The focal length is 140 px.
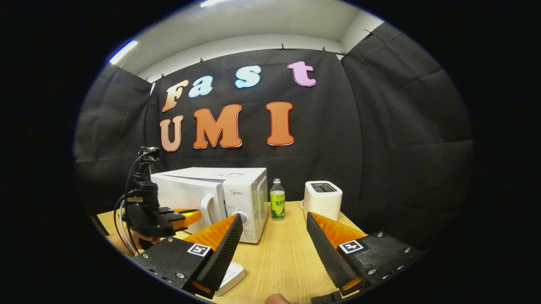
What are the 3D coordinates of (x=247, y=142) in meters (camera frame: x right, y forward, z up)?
(-0.139, 0.775, 0.088)

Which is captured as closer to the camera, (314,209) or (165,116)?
(314,209)

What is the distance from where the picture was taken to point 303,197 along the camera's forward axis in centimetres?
75.9

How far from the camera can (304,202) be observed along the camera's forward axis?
1.846ft

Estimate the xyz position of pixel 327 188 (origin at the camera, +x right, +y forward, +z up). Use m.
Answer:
(0.206, 0.451, -0.139)

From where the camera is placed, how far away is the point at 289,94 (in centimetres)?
76.2

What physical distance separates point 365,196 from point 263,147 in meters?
0.74

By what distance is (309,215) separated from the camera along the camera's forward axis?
146 mm

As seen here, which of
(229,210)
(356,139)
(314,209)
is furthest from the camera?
(356,139)

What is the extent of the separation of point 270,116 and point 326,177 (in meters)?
0.54

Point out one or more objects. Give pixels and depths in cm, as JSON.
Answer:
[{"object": "table", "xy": [287, 253], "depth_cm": 28.5}]

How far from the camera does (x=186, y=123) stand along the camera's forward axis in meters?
0.80

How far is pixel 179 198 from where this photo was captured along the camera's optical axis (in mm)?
331

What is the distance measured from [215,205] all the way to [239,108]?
0.67 m

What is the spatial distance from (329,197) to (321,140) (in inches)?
17.75

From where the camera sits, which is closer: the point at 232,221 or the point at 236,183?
the point at 232,221

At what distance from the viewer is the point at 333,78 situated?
75.4cm

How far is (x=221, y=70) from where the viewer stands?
0.79 metres
